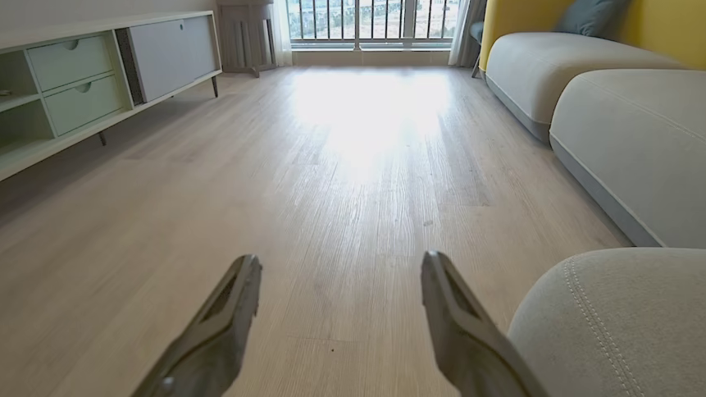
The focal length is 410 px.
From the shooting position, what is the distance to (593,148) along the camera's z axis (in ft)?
3.963

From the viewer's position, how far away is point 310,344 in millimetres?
794

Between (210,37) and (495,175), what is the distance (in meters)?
1.879

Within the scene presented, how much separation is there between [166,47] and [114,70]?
0.392 m

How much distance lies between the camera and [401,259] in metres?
1.038

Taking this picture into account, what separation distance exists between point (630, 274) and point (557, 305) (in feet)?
0.250

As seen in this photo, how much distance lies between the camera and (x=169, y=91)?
1.995m

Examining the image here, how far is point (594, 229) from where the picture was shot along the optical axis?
1.154 meters

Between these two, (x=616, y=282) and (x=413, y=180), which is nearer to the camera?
(x=616, y=282)

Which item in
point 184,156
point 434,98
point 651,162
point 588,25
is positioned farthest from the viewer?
point 434,98

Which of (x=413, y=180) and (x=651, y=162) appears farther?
(x=413, y=180)

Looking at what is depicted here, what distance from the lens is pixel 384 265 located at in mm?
1019

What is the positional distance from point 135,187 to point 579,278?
1.444m

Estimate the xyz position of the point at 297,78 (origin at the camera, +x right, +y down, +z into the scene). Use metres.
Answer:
(-0.429, -0.921, 3.090)

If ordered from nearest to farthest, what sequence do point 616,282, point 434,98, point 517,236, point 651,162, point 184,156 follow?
point 616,282 → point 651,162 → point 517,236 → point 184,156 → point 434,98

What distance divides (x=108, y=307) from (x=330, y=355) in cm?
52.7

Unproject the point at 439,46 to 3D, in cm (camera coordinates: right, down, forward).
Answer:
(74.2, -131.5, 352.9)

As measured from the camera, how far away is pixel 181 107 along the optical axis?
2388mm

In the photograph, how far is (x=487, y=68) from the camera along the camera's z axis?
257.5cm

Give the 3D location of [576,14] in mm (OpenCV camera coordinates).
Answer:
(1218, -1004, 2232)

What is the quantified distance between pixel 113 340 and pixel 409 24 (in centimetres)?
347.8

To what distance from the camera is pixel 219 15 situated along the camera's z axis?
3213 mm

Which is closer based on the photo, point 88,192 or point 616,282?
point 616,282
